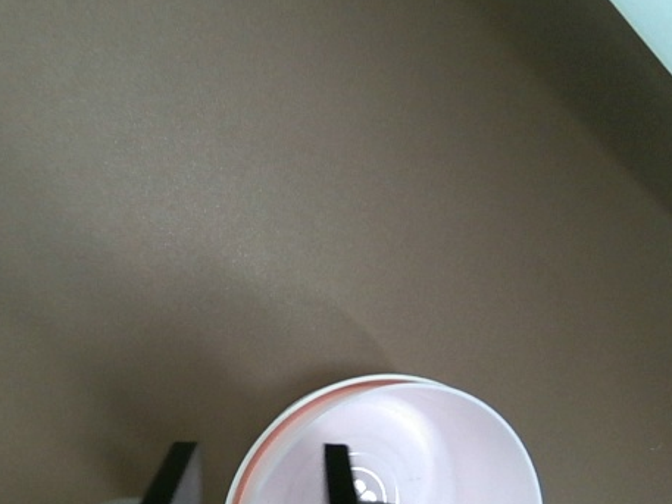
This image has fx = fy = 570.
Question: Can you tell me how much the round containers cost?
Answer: I can't tell what they cost, since nothing in view shows a price.

Question: depth from camera for the spot at pixel x=106, y=362
Answer: 220 millimeters

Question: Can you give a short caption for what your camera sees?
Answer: Round, open containers, one nested in another, sit on a plain brownish surface near the gripper's dark-tipped fingers.

Question: depth of the pink bowl at x=438, y=466
Answer: 236 millimeters

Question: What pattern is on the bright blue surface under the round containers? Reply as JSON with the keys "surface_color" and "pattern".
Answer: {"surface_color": "brownish grey, not bright blue", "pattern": "none, it looks plain"}

Question: Please give distance of the spot at pixel x=206, y=162 from the spot at pixel x=525, y=16.
Answer: 158 millimeters

